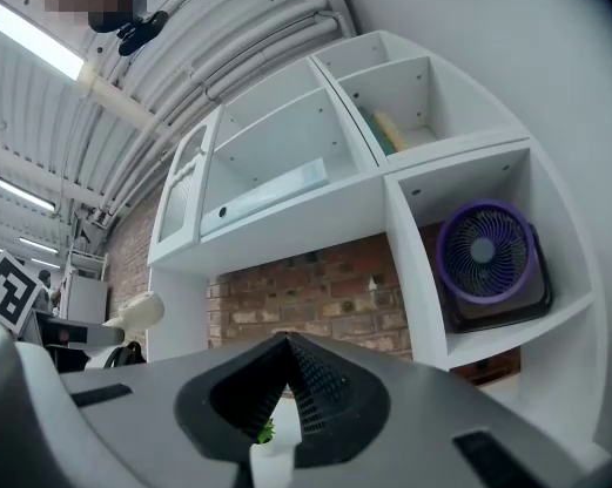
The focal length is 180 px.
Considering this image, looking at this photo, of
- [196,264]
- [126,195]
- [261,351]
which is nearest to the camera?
[261,351]

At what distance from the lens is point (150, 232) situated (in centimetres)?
129.2

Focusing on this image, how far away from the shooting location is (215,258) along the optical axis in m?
0.495

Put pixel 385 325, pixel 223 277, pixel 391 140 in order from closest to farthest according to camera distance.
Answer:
pixel 391 140 < pixel 385 325 < pixel 223 277

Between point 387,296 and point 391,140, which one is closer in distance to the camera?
point 391,140

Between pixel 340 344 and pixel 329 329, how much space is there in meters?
0.478

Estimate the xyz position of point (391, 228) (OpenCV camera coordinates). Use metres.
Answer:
(0.169, -0.031, 0.336)

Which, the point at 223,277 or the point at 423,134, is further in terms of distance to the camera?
the point at 223,277

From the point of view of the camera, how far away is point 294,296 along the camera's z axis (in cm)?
59.5

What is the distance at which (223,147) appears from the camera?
493 mm

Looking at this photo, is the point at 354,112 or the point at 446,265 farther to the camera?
the point at 354,112

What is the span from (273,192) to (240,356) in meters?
0.294

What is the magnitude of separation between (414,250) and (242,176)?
0.618 metres

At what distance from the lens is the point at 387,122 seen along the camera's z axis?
0.363 metres

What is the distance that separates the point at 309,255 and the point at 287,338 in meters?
0.521

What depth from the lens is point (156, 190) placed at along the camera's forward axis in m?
1.563

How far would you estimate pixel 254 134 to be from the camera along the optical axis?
47.5 cm

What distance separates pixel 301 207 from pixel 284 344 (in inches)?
9.75

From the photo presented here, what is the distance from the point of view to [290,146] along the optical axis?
538mm

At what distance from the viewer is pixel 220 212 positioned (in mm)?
372

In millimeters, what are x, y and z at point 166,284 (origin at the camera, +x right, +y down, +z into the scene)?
(-491, 144, 508)

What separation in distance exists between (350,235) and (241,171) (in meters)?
0.452

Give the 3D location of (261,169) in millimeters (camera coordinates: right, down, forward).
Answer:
(-160, -275, 610)
